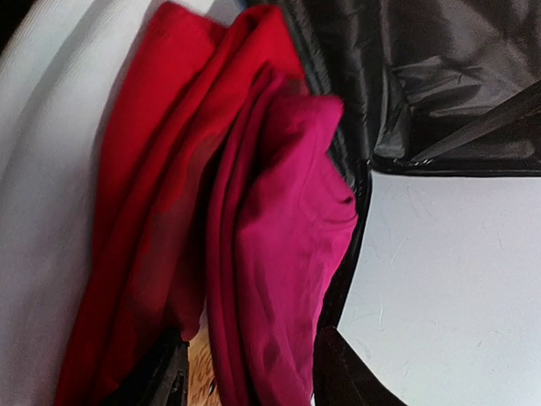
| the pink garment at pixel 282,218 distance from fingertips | 44 mm |
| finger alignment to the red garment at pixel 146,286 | 26 mm left, 34 mm up |
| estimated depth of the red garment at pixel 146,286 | 71 mm |
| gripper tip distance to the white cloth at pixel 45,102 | 91 mm |
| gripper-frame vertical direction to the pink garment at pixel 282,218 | up |
